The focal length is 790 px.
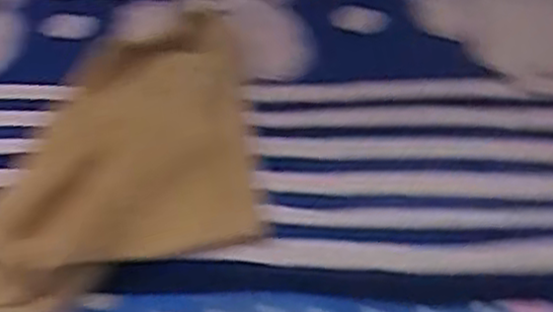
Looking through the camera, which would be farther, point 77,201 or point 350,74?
point 350,74

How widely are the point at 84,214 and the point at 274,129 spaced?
1.141ft

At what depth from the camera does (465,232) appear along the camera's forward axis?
41.32 inches

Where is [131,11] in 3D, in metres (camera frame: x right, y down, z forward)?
(-0.295, -0.295, 1.608)

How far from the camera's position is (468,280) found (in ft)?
3.245

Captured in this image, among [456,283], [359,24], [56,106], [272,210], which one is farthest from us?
[359,24]

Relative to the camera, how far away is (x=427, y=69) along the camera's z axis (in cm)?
137.8

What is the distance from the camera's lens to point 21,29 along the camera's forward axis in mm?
1622

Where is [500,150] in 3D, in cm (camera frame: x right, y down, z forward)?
(33.9, -0.8, 119.3)

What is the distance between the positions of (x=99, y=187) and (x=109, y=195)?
1.8 centimetres

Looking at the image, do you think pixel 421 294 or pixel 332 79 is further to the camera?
pixel 332 79

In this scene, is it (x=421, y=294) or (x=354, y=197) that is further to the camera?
(x=354, y=197)

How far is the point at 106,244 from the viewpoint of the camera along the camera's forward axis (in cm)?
108.7

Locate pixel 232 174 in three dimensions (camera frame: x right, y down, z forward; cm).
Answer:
(-6.4, 2.7, 115.4)

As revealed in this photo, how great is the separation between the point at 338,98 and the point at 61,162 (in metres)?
0.471

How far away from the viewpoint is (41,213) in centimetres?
105.3

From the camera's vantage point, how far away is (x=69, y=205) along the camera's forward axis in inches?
41.47

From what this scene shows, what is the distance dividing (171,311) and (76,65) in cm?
61.0

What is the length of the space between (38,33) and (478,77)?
880mm

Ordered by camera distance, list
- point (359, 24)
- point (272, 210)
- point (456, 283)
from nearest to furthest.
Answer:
point (456, 283) < point (272, 210) < point (359, 24)

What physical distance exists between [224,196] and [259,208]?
2.29 inches

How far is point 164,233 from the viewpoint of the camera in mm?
1102

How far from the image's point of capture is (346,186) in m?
1.153
